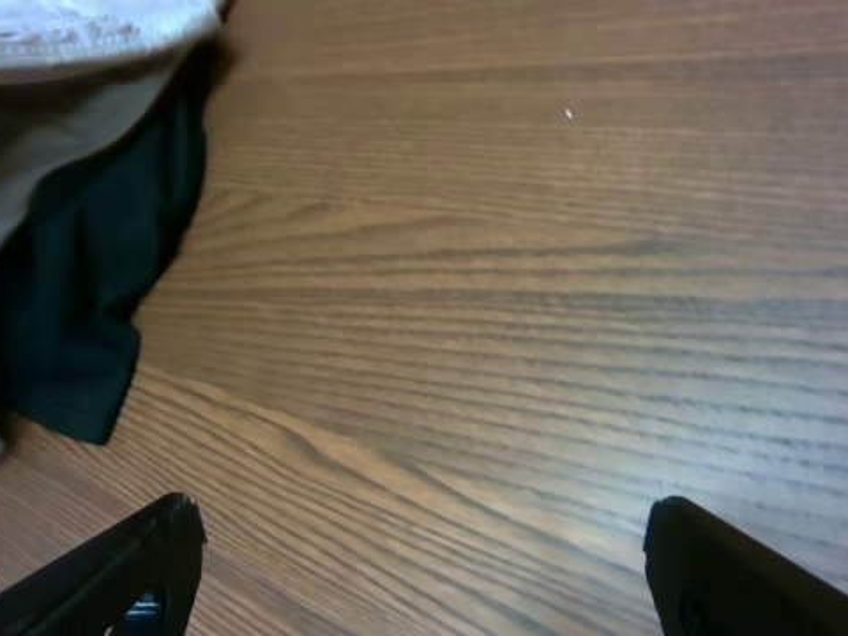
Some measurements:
Query: The black garment at [45, 361], relative to the gripper: left side or right side? Tell me briefly.
Result: Going by the photo, left.
Query: Ignoring left-right and up-down, how far ahead of the fingers along the gripper's axis is the black garment at [45, 361]? Tell me briefly.
Result: Roughly 230 mm.
